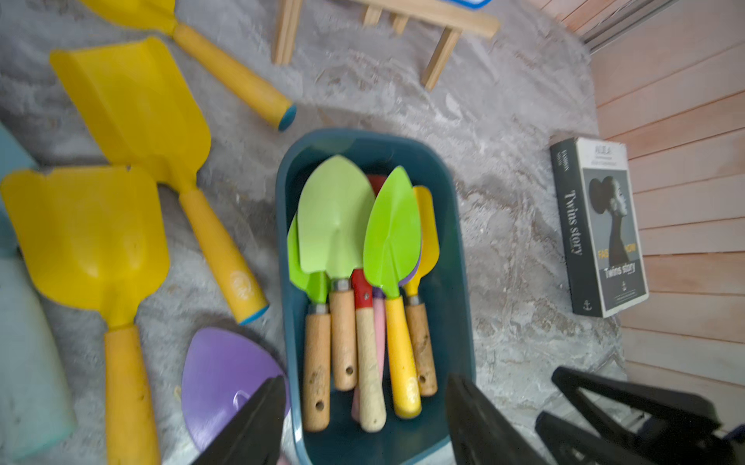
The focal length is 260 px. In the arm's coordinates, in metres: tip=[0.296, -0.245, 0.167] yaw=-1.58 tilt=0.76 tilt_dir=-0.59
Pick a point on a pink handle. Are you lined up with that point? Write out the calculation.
Pink handle: pixel (378, 302)
Where the gripper would land if lowered vertically: (286, 323)
Gap right in the picture: about 0.080 m
Gap up in the picture: about 0.015 m
Picture right, in the arm's axes = (cos(yaw), sin(yaw)) = (cos(-1.58), sin(-1.58)) = (-0.009, -1.000)
Picture up, in the arm's axes = (-sin(yaw), cos(yaw)) = (1.000, -0.009)
Move = gap right * picture right + gap up * picture up = 0.080 * (-0.009, -1.000) + 0.015 * (1.000, -0.009) = (0.014, -0.080) m
Goal = tip + move = (0.296, -0.245) + (0.014, -0.080) = (0.310, -0.325) m
Distance to move = sqrt(0.014^2 + (-0.080)^2) = 0.081 m
Lined up (within 0.02 m)? 0.081 >= 0.02, so no
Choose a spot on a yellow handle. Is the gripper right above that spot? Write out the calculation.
Yellow handle: pixel (234, 276)
Where the gripper would land if lowered vertically: (286, 323)
Gap right in the picture: about -0.043 m
Gap up in the picture: about 0.038 m
Picture right, in the arm's axes = (cos(yaw), sin(yaw)) = (cos(-1.58), sin(-1.58)) = (-0.009, -1.000)
Picture up, in the arm's axes = (-sin(yaw), cos(yaw)) = (1.000, -0.009)
Move = gap right * picture right + gap up * picture up = -0.043 * (-0.009, -1.000) + 0.038 * (1.000, -0.009) = (0.038, 0.043) m
Goal = tip + move = (0.296, -0.245) + (0.038, 0.043) = (0.334, -0.202) m
Distance to move = sqrt(0.038^2 + 0.043^2) = 0.057 m
Lined up (within 0.02 m)? 0.057 >= 0.02, so no
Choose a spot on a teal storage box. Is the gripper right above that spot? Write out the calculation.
Teal storage box: pixel (407, 440)
Where the gripper would land if lowered vertically: (286, 323)
Gap right in the picture: about 0.089 m
Gap up in the picture: about -0.085 m
Picture right, in the arm's axes = (cos(yaw), sin(yaw)) = (cos(-1.58), sin(-1.58)) = (-0.009, -1.000)
Picture up, in the arm's axes = (-sin(yaw), cos(yaw)) = (1.000, -0.009)
Move = gap right * picture right + gap up * picture up = 0.089 * (-0.009, -1.000) + (-0.085) * (1.000, -0.009) = (-0.086, -0.088) m
Goal = tip + move = (0.296, -0.245) + (-0.086, -0.088) = (0.210, -0.333) m
Distance to move = sqrt((-0.086)^2 + (-0.088)^2) = 0.123 m
Lined up (within 0.02 m)? 0.123 >= 0.02, so no
